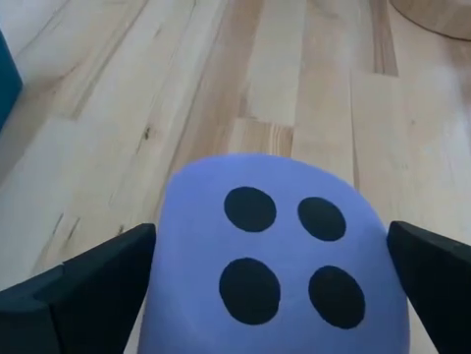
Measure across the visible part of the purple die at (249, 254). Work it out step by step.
True span: about 7.4 cm
Endpoints: (154, 254), (388, 254)
Apparent span = 388 - 154 = 234 px
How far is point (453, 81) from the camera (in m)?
0.280
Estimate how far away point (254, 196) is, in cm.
10.7
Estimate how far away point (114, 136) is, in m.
0.221
